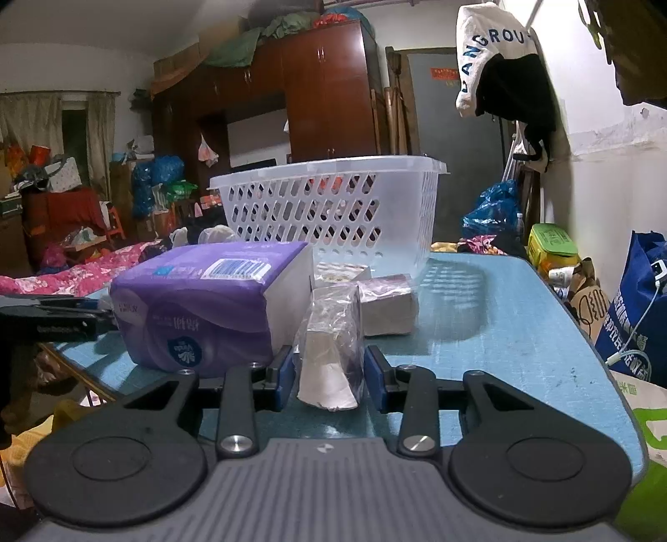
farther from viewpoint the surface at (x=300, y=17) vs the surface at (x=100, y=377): the surface at (x=300, y=17)
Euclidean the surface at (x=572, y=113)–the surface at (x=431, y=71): 6 feet
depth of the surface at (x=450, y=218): 8 feet
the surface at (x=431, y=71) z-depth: 7 feet
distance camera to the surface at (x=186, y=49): 8 feet
